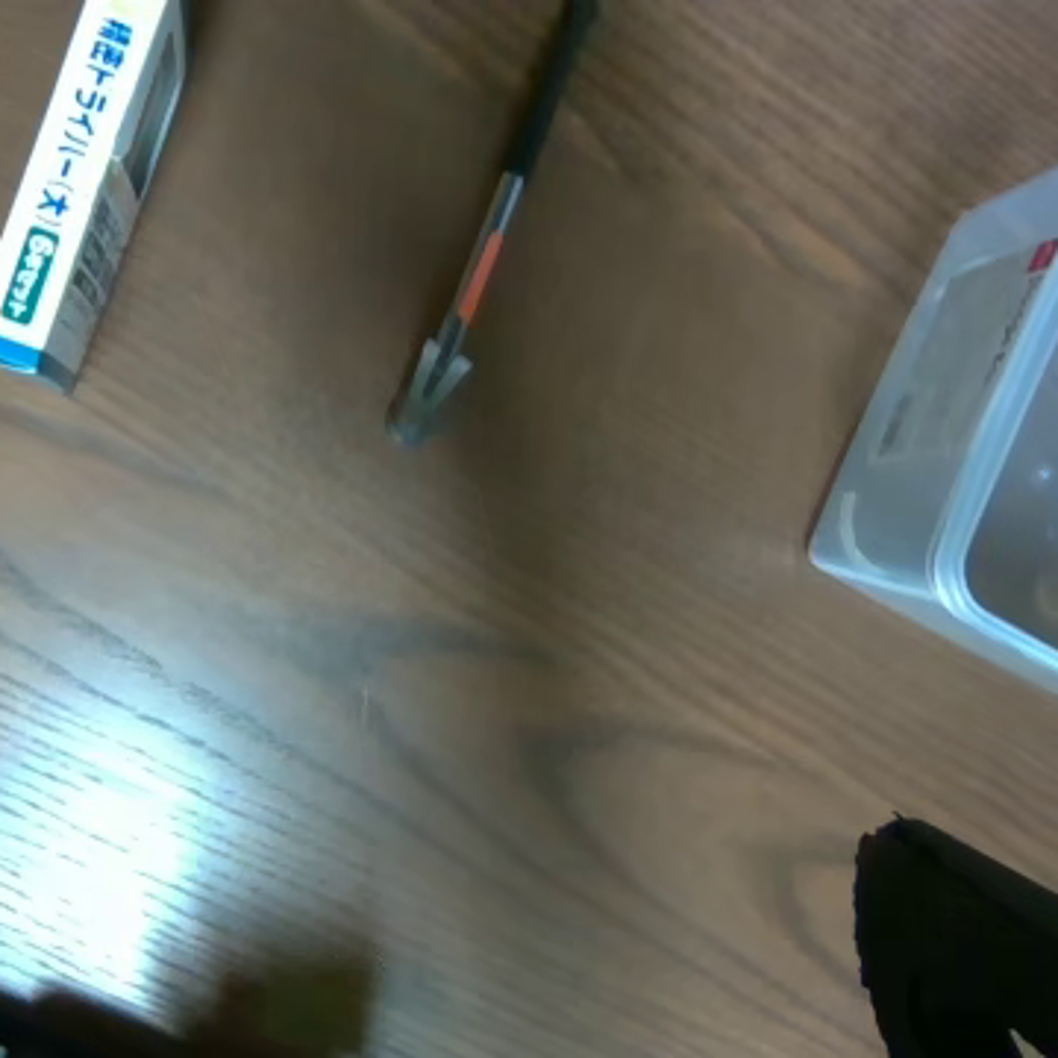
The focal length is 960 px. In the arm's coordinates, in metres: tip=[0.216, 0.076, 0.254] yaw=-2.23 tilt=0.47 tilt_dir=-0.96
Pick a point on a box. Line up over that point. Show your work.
Box: at (127, 60)
Going straight down, the gripper lands at: (281, 616)
Error right in the picture ≈ -0.049 m
Error up in the picture ≈ 0.168 m
Picture right, in the arm's axes = (cos(yaw), sin(yaw)) = (cos(-2.23), sin(-2.23)) = (-0.612, -0.790)
Picture up, in the arm's axes = (-sin(yaw), cos(yaw)) = (0.790, -0.612)
Move = error right × picture right + error up × picture up = -0.049 × (-0.612, -0.790) + 0.168 × (0.790, -0.612) = (0.163, -0.064) m
Goal = tip + move = (0.216, 0.076) + (0.163, -0.064) = (0.379, 0.012) m
Length of the move = √(0.163² + (-0.064)²) = 0.175 m
Lined up to begin with (within 0.02 m)? 0.175 ≥ 0.02, so no
